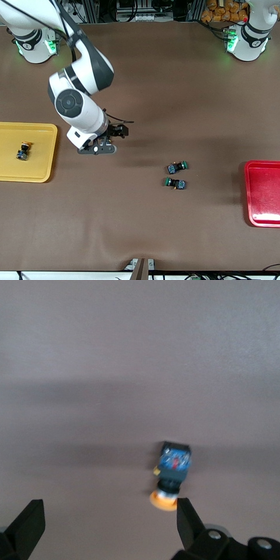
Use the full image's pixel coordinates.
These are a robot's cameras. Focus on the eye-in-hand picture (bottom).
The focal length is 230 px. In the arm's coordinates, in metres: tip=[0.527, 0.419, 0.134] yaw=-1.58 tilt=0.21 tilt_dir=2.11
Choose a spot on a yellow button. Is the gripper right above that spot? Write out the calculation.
Yellow button: at (170, 475)
Going straight down, the gripper lands at: (135, 442)
Gap right in the image ≈ 0.045 m
Gap up in the image ≈ -0.030 m
Image right, in the arm's axes = (cos(yaw), sin(yaw)) = (cos(-1.58), sin(-1.58)) = (-0.009, -1.000)
Image up, in the arm's axes = (-sin(yaw), cos(yaw)) = (1.000, -0.009)
Move = gap right × image right + gap up × image up = 0.045 × (-0.009, -1.000) + (-0.030) × (1.000, -0.009) = (-0.030, -0.045) m
Target = tip + move = (0.527, 0.419) + (-0.030, -0.045) = (0.497, 0.374) m
Distance to move = √((-0.030)² + (-0.045)²) = 0.054 m
Lined up (within 0.02 m)? 0.054 ≥ 0.02, so no
